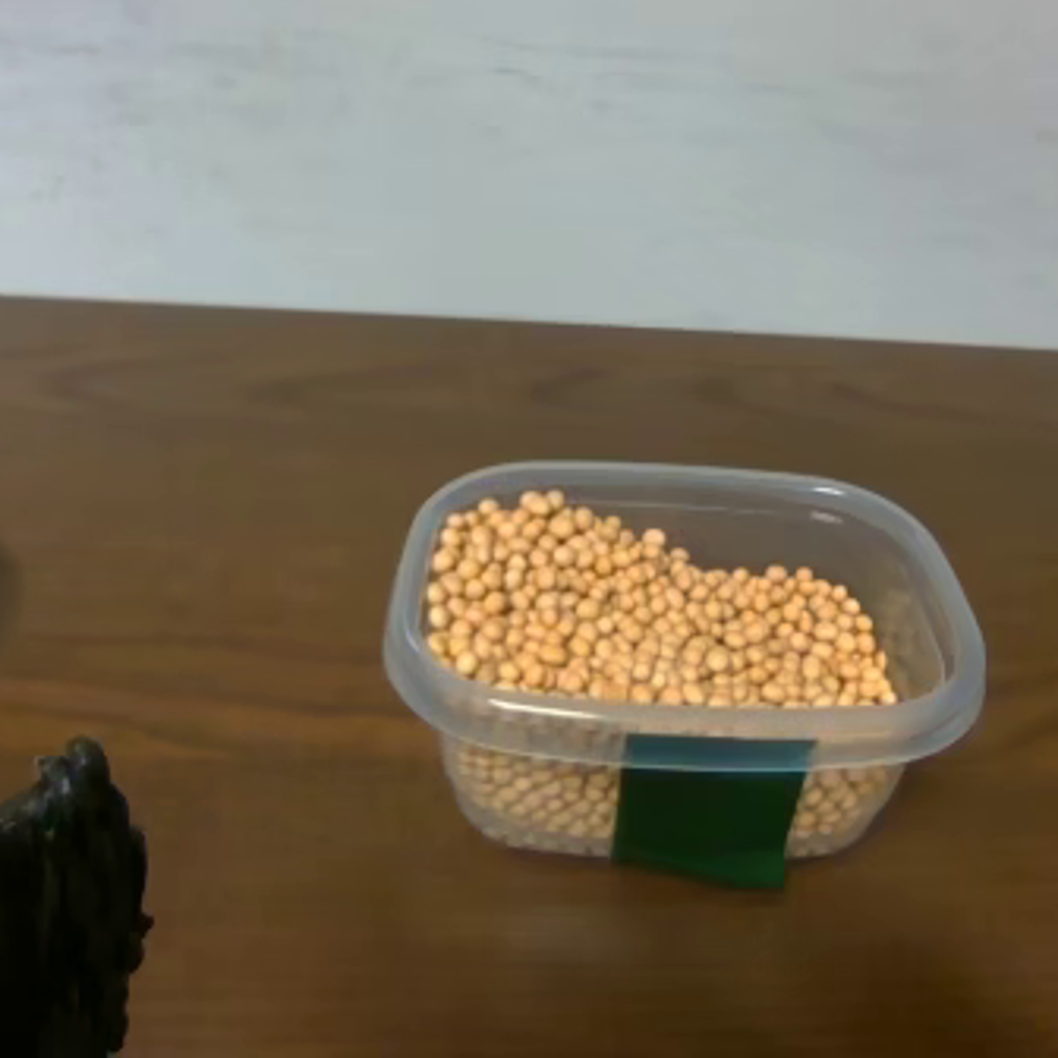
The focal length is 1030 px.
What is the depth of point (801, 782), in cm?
26.0
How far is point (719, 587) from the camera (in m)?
0.331
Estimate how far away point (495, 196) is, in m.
0.579
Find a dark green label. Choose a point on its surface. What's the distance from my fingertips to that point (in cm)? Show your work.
Where the fingertips would meet: pixel (620, 861), depth ≈ 9.5 cm
Dark green label: pixel (706, 820), depth ≈ 27.2 cm
Forward = object depth - fingertip depth = 27.2 - 9.5 = 17.7 cm
Right of the fingertips ≈ 2.3 cm
Down from the fingertips ≈ 5.4 cm
Distance = √(forward² + right² + down²) = √(17.7² + 2.3² + 5.4²) = 18.6 cm
